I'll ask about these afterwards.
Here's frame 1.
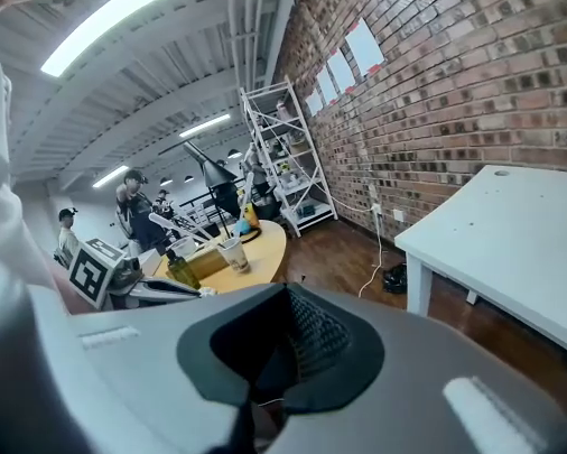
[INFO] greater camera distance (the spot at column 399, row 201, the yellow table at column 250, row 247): The spot at column 399, row 201
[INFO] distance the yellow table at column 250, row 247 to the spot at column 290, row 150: 1.67 metres
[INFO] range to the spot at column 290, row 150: 1.98 metres
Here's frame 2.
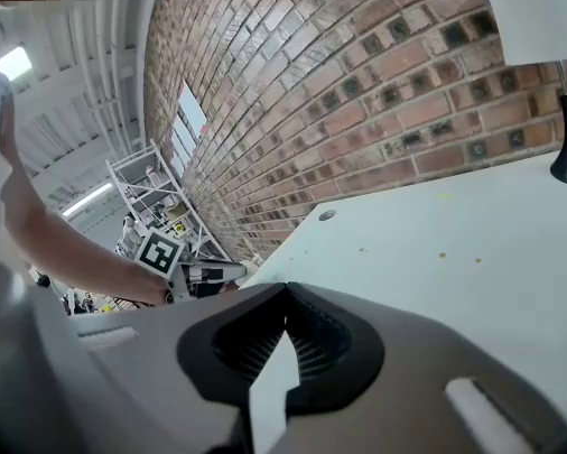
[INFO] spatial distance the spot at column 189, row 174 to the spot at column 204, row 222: 0.80 metres
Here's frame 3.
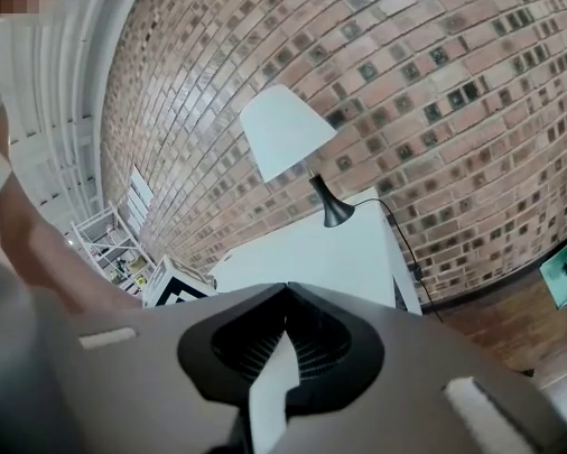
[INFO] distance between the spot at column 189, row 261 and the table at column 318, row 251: 1.34 metres
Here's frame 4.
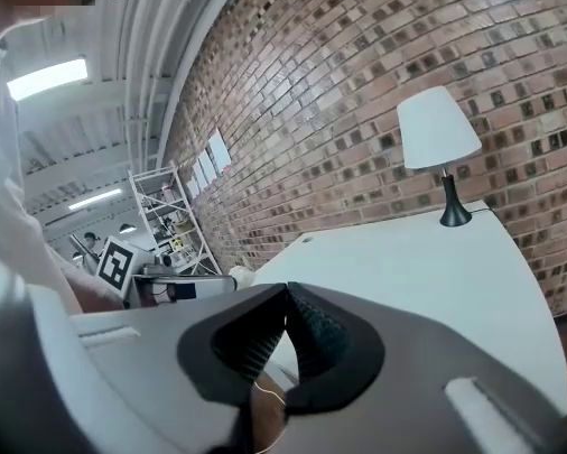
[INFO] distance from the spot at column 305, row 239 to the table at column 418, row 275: 0.58 metres
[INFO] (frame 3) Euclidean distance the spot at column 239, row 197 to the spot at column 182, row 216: 0.56 metres
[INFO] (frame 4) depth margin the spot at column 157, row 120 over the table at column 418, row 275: 1.77 metres
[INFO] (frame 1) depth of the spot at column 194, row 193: 4.14 metres
